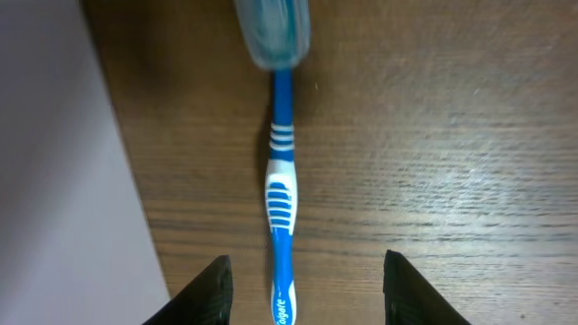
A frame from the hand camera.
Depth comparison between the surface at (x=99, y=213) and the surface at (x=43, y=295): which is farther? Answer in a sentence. The surface at (x=99, y=213) is farther.
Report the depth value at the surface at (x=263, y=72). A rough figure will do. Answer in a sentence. Its depth is about 12 cm.
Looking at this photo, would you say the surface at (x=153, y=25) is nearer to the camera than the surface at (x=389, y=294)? no
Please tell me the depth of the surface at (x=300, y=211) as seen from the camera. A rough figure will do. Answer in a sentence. I'd say 15 cm.
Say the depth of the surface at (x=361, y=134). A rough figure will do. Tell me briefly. Somewhere near 13 cm.
